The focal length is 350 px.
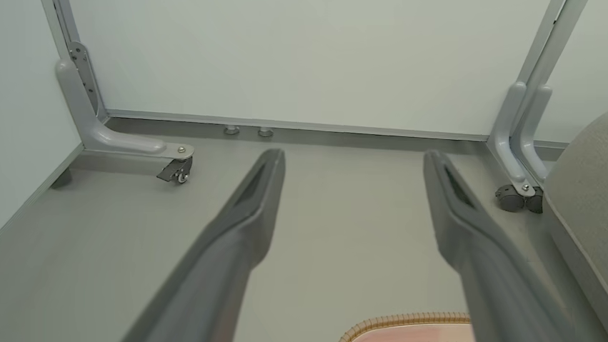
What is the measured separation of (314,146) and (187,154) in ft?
1.028

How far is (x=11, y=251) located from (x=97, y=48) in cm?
41.1

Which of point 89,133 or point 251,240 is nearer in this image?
point 251,240

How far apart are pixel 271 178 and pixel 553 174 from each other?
2.387 feet

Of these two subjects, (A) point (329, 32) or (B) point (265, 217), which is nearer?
(B) point (265, 217)

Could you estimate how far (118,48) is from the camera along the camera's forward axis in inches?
29.24

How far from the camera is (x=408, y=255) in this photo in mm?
673

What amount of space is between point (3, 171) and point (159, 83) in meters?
0.331

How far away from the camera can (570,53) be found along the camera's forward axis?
0.704m

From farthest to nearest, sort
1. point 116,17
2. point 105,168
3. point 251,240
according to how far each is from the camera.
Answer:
1. point 105,168
2. point 116,17
3. point 251,240

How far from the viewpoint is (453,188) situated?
89mm

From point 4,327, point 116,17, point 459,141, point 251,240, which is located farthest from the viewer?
point 459,141

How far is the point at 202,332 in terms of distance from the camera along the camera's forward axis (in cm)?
6.5

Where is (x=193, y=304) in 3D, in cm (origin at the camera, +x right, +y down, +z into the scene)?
(-2.0, 2.4, 6.7)

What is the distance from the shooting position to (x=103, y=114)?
2.754 feet

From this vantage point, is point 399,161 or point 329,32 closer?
point 329,32

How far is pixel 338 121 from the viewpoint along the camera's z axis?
2.773 feet

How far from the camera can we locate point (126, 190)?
772 millimetres

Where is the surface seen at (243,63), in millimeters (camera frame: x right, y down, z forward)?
(-128, -232, 755)

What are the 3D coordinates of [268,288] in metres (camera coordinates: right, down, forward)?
(-0.057, 0.198, 0.619)

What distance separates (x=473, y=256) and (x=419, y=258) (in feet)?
2.102

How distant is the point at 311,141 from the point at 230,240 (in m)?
0.857

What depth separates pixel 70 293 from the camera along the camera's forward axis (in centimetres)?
60.5
